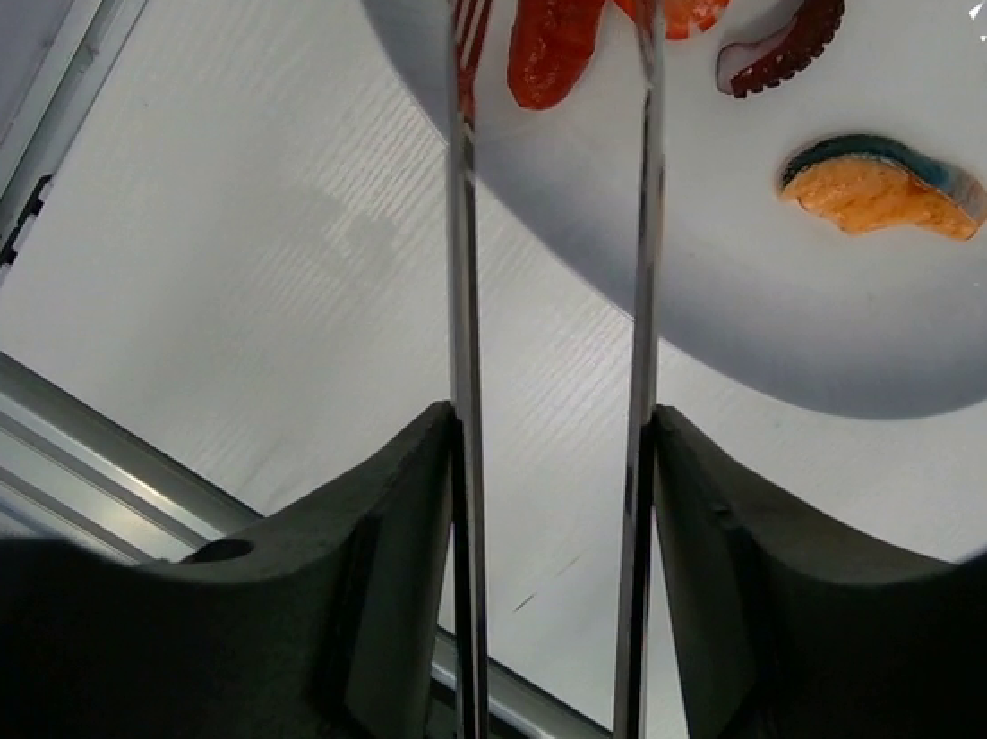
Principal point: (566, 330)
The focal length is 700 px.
**Question:** From the gripper camera's point of view, where exactly is the food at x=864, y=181? Please answer with x, y, z in mm using the axes x right, y down, z forward.
**Answer:** 109, -55, 255

